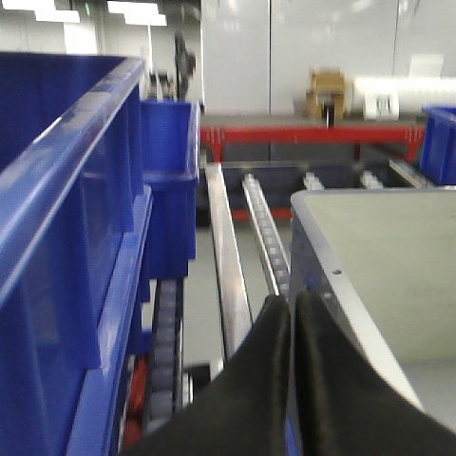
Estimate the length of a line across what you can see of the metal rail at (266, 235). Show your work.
Actual size ≈ 4.3 cm
Opposite edges: (256, 238), (278, 232)
Apparent size = √((278 − 256)² + (238 − 232)²) = 23 px
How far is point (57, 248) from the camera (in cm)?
25.4
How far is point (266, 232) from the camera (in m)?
0.879
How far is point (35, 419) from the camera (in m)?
0.205
